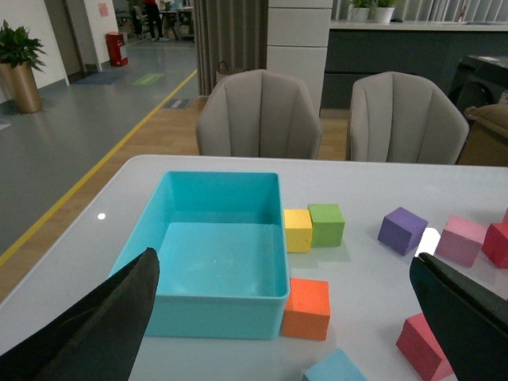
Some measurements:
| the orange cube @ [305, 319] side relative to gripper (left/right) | Right |
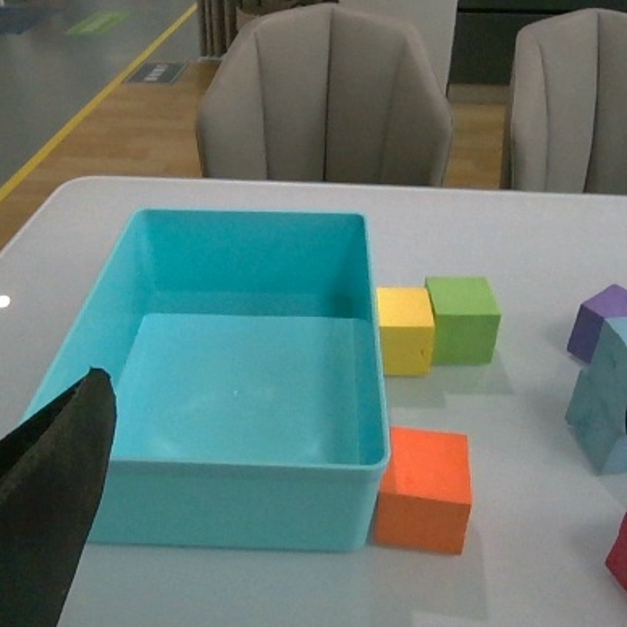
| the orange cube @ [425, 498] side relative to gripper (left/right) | Right |
